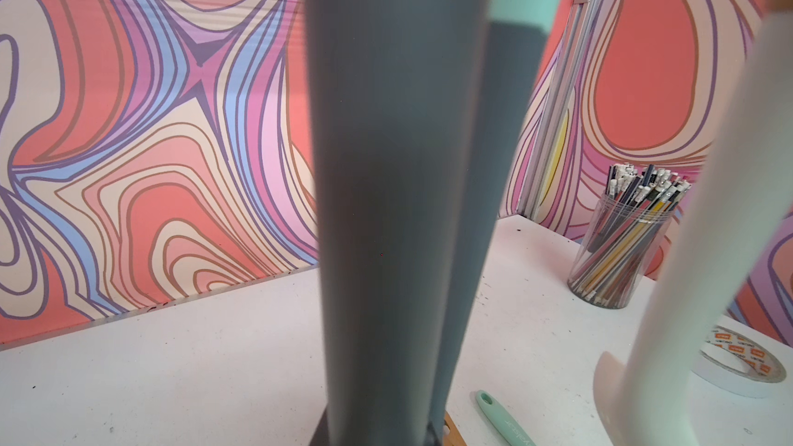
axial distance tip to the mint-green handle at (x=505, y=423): 13.7 cm.
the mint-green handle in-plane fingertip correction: Right by 13.5 cm and down by 20.2 cm.
